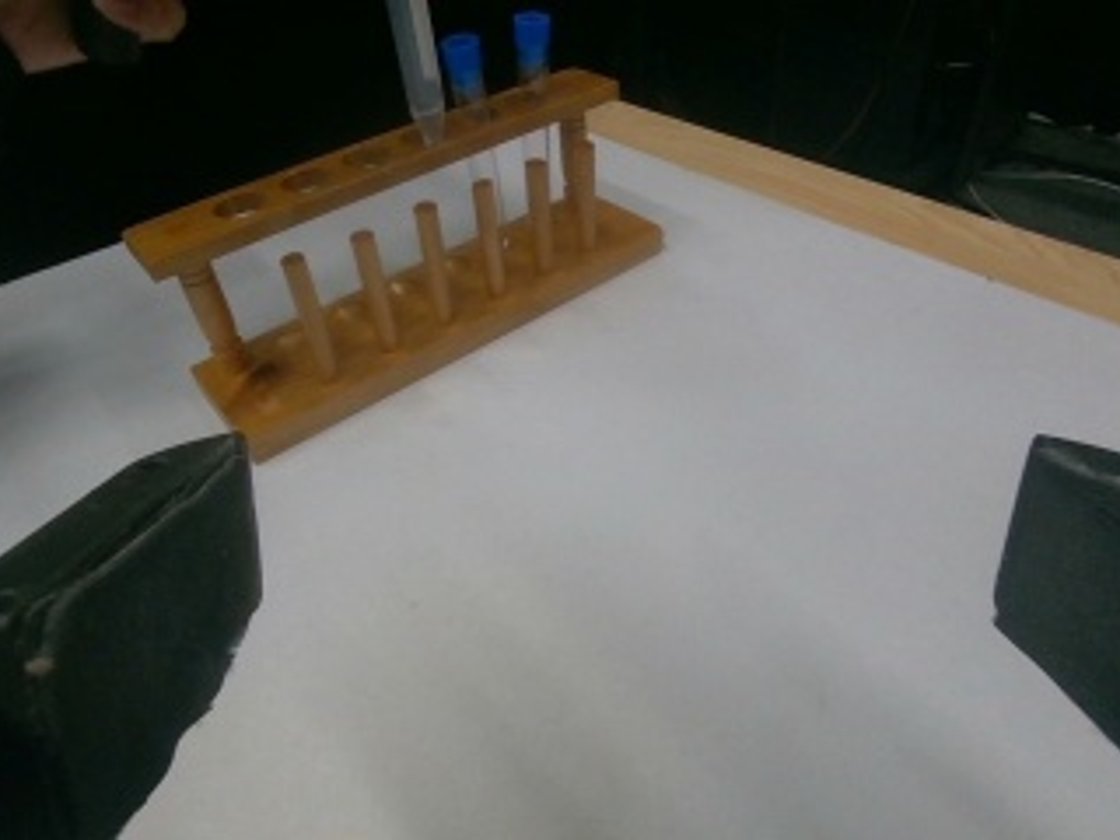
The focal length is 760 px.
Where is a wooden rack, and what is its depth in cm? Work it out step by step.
Pixel: (288, 379)
Endpoints: (207, 339), (592, 146)
Apparent size = √((592 - 207)² + (339 - 146)²) = 431 px
Real size ≈ 20.6 cm
Depth = focal length × real size / apparent size = 760 × 20.6 / 431 = 36.3 cm
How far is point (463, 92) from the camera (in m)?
0.346
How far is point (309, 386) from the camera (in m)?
0.331
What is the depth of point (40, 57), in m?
0.309
